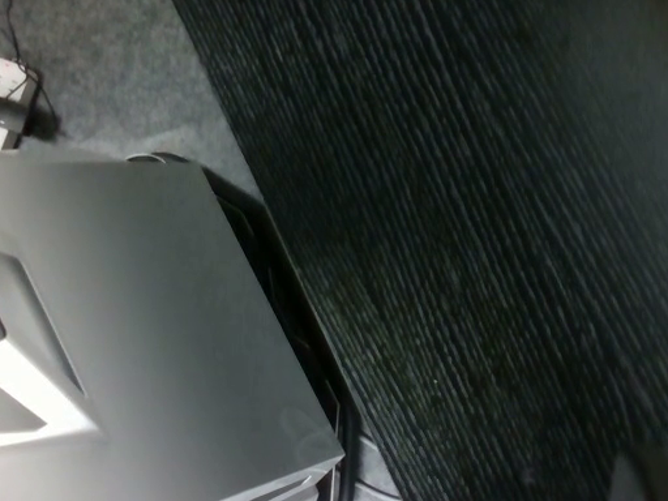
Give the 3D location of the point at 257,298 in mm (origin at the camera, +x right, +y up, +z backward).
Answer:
(-89, -56, -922)

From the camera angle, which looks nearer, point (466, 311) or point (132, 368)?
point (466, 311)

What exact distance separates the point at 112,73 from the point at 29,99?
4.99 inches

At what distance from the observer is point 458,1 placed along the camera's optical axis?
443 mm

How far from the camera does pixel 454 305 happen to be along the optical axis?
16.69 inches

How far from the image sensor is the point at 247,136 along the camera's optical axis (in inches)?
17.58

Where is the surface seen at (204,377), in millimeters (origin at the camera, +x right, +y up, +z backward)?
(-115, -113, -702)

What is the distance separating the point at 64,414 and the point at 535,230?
11.59 inches

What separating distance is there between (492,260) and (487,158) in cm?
5.6

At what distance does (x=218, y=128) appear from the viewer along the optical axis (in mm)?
1107

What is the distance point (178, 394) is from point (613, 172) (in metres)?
0.39

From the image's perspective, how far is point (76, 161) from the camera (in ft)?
2.42

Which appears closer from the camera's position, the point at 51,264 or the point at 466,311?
the point at 466,311

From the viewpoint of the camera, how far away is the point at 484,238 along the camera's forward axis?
0.43 meters

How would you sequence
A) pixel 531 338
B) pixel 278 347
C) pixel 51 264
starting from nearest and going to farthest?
pixel 531 338, pixel 51 264, pixel 278 347

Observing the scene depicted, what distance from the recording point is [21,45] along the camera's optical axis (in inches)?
45.85

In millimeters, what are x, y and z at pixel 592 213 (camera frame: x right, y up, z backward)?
(138, 20, -423)

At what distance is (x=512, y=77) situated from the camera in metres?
0.43

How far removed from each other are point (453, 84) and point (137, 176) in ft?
1.55

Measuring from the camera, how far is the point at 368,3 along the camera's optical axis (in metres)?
0.45

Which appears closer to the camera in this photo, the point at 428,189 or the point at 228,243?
the point at 428,189

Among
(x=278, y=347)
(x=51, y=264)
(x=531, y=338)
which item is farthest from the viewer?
(x=278, y=347)

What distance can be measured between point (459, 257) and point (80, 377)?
0.28 m
